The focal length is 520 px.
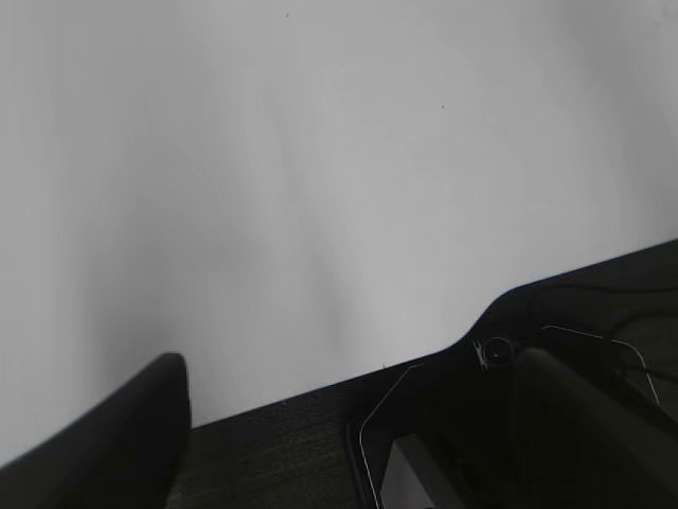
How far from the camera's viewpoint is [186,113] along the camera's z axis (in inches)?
13.17

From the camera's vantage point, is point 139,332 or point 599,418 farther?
point 139,332

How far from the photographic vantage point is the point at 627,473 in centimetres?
7.6

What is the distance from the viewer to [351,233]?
319 millimetres

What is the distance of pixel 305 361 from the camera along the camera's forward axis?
30.5 centimetres

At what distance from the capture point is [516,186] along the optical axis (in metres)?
0.325

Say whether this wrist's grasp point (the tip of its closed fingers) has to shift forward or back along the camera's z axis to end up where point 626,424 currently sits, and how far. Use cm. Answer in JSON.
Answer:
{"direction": "back", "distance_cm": 3.4}

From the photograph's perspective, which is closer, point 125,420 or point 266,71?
point 125,420

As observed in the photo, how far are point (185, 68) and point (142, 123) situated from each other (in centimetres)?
4.6

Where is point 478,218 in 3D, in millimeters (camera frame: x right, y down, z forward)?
(86, -11, 321)

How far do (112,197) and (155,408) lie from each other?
253 millimetres

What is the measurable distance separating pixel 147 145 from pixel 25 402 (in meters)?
0.166

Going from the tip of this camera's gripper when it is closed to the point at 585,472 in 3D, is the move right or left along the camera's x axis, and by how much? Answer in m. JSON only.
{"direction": "right", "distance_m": 0.039}

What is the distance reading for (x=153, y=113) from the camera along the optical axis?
1.098 feet

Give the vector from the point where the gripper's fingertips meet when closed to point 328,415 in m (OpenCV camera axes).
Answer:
(-0.024, 0.342, 0.992)

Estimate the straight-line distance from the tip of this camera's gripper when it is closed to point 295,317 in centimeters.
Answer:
19.2

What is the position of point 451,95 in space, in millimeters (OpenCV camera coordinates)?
(72, -91, 337)

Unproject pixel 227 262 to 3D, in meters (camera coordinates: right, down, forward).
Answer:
(-0.068, 0.015, 0.316)

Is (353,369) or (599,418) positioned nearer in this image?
(599,418)

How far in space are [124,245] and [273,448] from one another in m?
0.899

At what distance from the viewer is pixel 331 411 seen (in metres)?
1.112

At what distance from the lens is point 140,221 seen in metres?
0.321

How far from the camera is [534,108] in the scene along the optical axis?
33.4 centimetres

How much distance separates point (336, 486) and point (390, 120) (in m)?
0.963

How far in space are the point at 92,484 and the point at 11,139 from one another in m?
0.321
